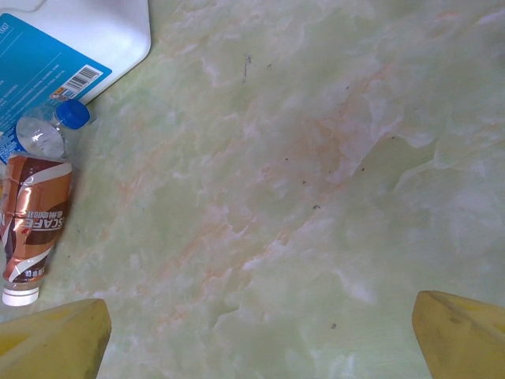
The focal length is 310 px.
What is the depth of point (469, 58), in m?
0.17
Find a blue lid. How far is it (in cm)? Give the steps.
Location: (72, 114)
Edge pixels: (62, 123), (82, 104)
Size in the image = sqrt((82 - 62)^2 + (123 - 104)^2) = 28 px
Real size: about 3.1 cm
Depth = focal length * real size / size in the image = 310 * 3.1 / 28 = 34.3 cm
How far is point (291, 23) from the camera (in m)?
0.24
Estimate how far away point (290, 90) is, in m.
0.23
